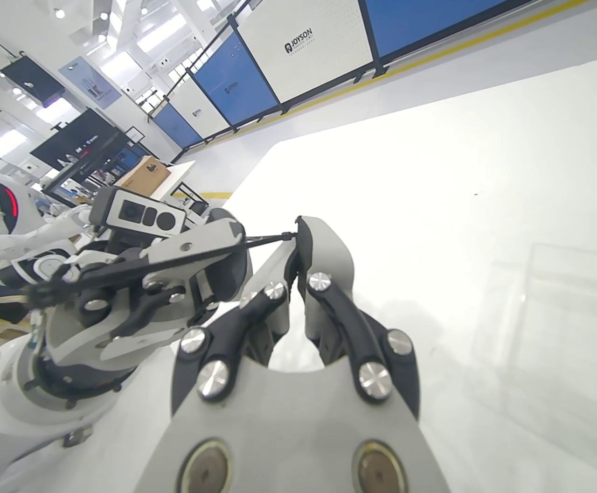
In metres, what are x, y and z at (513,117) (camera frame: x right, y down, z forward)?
(0.274, -0.154, 0.273)

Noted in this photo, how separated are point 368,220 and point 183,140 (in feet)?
16.856

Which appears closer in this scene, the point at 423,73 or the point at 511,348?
the point at 511,348

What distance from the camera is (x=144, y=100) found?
3.999 metres

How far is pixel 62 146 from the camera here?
9.229 ft

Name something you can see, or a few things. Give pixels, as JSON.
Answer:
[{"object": "single black zip tie", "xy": [262, 240]}]

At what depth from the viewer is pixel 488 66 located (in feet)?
4.244

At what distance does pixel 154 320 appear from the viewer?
0.124 meters

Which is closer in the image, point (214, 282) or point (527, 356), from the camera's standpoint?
point (214, 282)

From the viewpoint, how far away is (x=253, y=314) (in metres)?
0.077

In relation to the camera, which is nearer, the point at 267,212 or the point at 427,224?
the point at 427,224

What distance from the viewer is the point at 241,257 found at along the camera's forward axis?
0.383 feet

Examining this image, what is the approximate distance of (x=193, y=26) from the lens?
360.9 centimetres

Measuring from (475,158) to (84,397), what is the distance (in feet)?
1.451

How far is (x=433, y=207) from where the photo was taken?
0.259 meters

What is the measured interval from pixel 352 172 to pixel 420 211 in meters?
0.155

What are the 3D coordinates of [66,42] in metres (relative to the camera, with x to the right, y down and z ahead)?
(-3.754, -3.062, 3.227)

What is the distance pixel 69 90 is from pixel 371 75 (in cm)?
479.7
